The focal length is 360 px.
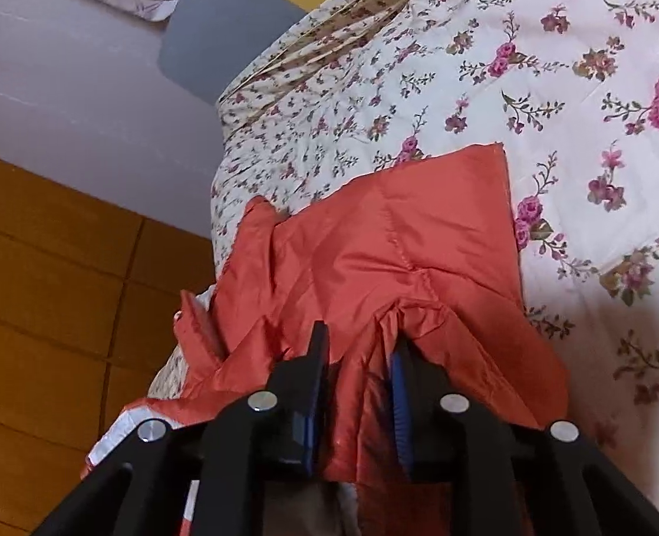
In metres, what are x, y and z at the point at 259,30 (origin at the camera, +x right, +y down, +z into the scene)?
(-0.188, -0.590, 0.763)

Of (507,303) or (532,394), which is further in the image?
(507,303)

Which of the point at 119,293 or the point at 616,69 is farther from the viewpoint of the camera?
the point at 119,293

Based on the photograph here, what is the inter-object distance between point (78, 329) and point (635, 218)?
5.495 ft

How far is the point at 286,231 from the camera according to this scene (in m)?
0.31

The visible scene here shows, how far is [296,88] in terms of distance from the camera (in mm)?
846

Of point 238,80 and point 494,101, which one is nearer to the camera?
point 494,101

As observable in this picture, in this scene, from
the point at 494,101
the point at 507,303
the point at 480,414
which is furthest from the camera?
the point at 494,101

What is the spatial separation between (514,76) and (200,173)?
1.61 meters

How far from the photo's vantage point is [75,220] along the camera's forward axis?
1.47 meters

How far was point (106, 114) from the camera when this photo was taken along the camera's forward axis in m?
1.25

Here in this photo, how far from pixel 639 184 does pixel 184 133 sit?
157.8cm

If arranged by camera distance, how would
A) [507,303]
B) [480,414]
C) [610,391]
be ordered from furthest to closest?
1. [507,303]
2. [610,391]
3. [480,414]

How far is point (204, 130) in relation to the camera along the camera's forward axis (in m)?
1.39

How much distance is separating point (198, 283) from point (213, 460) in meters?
1.81

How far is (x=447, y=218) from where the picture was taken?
18.3 cm

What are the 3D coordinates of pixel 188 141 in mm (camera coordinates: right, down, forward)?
(-621, -537, 1431)

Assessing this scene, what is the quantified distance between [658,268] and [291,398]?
0.468 ft

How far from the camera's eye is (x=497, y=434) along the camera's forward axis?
6.4 centimetres

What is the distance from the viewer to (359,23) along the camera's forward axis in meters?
0.69

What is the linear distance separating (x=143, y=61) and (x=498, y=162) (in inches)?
55.22

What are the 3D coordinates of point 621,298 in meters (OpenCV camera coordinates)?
(0.118, 0.015, 0.113)

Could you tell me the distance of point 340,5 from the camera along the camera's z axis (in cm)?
64.2
